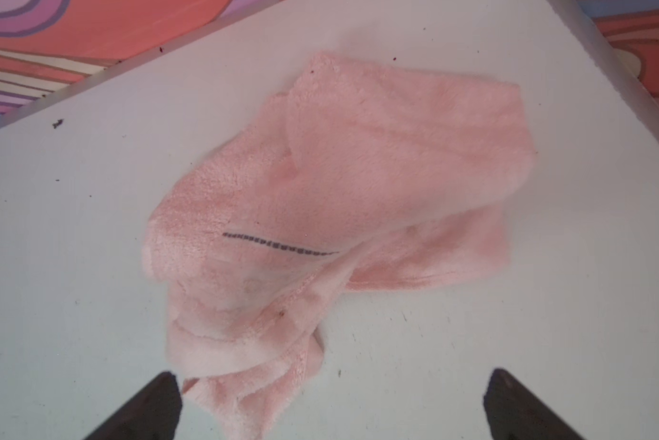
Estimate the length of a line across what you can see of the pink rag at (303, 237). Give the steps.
Real span ≈ 24.7 cm
Opposite edges: (167, 339), (512, 84)
Apparent span = √((512 - 167)² + (339 - 84)²) = 429 px
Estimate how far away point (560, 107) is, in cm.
22.9
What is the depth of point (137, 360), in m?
0.220
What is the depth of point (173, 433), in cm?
8.9
